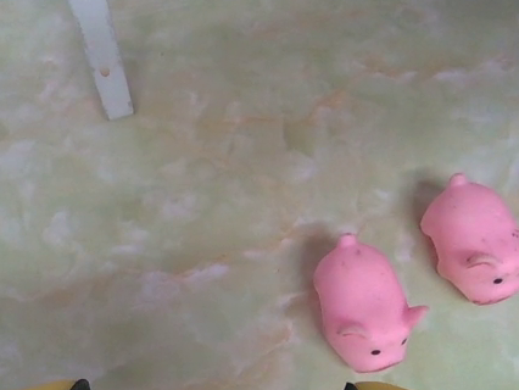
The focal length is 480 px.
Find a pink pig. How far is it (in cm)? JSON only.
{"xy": [370, 319], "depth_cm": 16.4}
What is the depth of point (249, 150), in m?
0.211
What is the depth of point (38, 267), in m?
0.190
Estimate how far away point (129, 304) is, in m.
0.187
